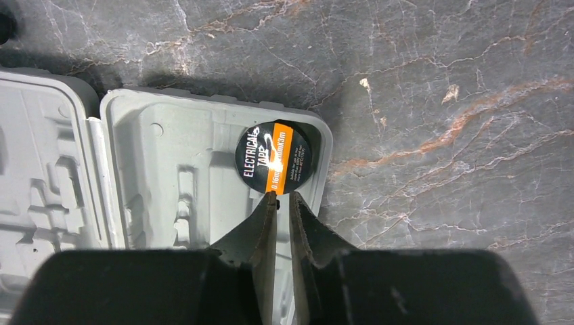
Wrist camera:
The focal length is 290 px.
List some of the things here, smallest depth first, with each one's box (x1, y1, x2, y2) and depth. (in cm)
1. black round object: [236, 121, 312, 195], 15.5 cm
2. gray plastic tool case: [0, 69, 332, 324], 18.0 cm

